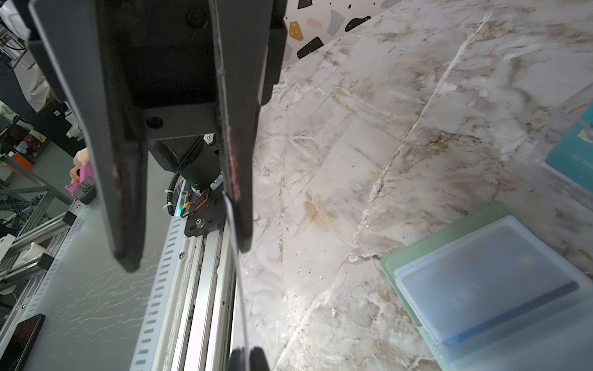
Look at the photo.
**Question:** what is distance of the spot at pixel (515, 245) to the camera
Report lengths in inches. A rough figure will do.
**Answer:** 9 inches

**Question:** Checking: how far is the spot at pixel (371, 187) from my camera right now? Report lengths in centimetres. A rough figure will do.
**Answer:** 33 centimetres

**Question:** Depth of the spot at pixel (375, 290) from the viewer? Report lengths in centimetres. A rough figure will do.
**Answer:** 26 centimetres

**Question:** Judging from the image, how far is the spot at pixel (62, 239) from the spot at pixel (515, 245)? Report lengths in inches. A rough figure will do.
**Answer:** 32 inches

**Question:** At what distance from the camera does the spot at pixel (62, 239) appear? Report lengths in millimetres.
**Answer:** 610 millimetres

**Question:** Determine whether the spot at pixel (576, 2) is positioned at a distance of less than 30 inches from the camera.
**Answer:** yes

